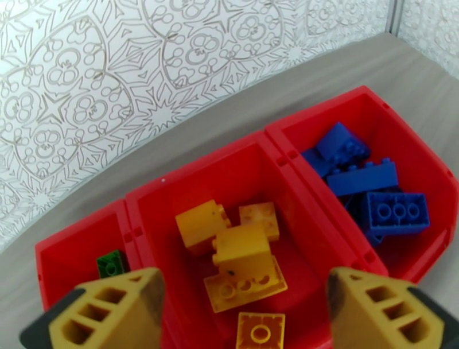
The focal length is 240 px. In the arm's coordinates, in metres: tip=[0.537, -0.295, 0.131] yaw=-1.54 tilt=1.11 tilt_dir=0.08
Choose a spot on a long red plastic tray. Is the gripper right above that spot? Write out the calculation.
Long red plastic tray: pixel (338, 109)
Where the gripper would land: (254, 301)
Offset right in the picture: about 0.083 m
Offset up in the picture: about 0.143 m
Picture right, in the arm's axes = (cos(yaw), sin(yaw)) = (cos(-1.54), sin(-1.54)) = (0.031, -1.000)
Picture up, in the arm's axes = (-sin(yaw), cos(yaw)) = (1.000, 0.031)
Move = offset right * picture right + offset up * picture up = 0.083 * (0.031, -1.000) + 0.143 * (1.000, 0.031) = (0.146, -0.079) m
New position = tip + move = (0.537, -0.295) + (0.146, -0.079) = (0.683, -0.374) m
Length of the move = sqrt(0.146^2 + (-0.079)^2) = 0.166 m
Lined up (within 0.02 m)? 0.166 >= 0.02, so no
